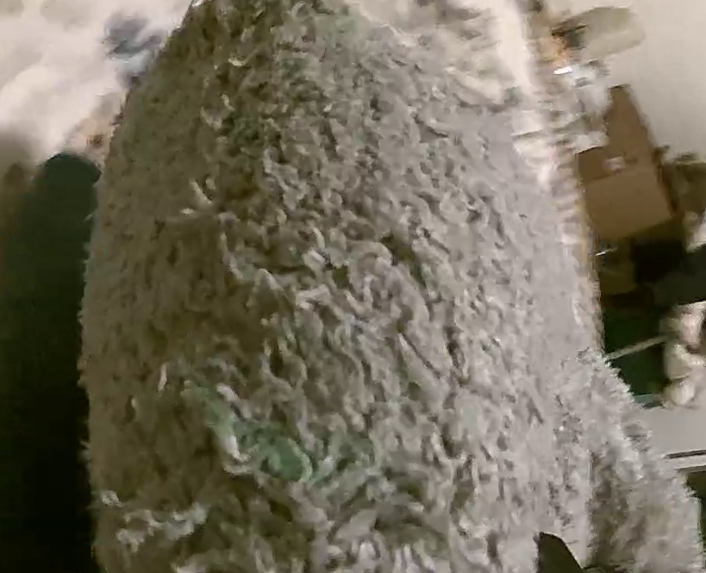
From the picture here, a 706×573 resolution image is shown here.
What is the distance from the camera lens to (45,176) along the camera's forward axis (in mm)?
202

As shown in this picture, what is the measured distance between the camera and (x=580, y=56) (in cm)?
153.2

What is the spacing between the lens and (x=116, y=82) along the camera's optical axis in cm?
24.2

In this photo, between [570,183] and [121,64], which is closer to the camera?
[121,64]

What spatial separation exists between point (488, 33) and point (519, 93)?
0.378 feet

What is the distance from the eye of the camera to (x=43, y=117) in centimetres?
20.6

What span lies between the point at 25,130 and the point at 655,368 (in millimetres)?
1901

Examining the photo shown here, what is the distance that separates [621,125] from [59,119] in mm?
1856

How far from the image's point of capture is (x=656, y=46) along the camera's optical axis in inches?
57.94

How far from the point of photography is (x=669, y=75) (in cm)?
156.0

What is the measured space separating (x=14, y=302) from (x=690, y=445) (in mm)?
2648

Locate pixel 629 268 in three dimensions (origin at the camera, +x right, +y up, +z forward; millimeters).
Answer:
(1030, 87, 1775)

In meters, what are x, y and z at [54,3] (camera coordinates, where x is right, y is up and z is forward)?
(-0.155, 0.157, 0.219)

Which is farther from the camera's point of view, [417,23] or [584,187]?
[584,187]

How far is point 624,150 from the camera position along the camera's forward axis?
1.593 metres

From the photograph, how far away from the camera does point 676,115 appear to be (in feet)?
5.650

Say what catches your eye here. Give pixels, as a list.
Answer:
- towel [326, 320]

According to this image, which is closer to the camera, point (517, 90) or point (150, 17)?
point (150, 17)
